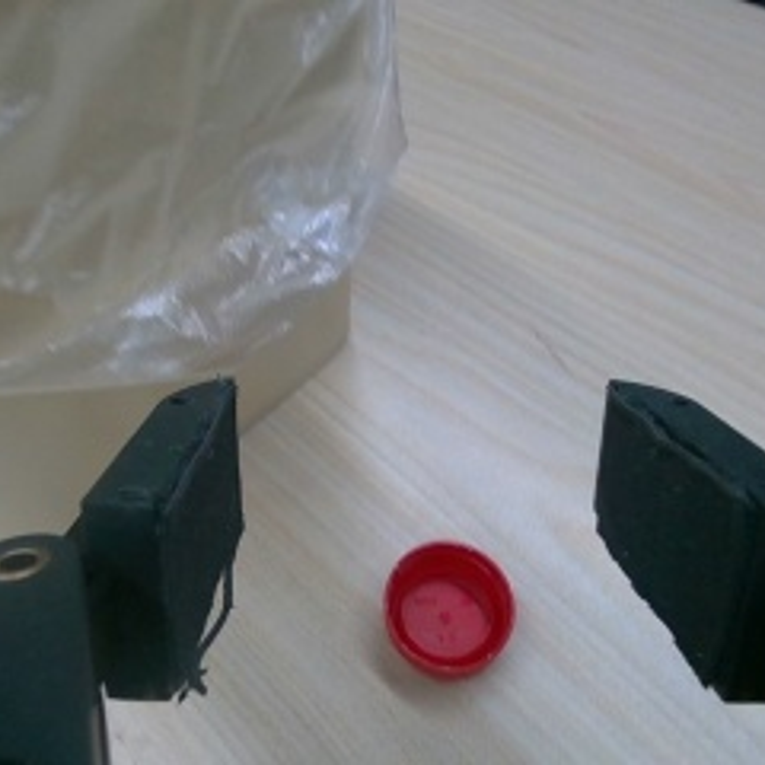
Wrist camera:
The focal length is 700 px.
Looking at the red cap, how wide is it? Probably around 3.2cm.
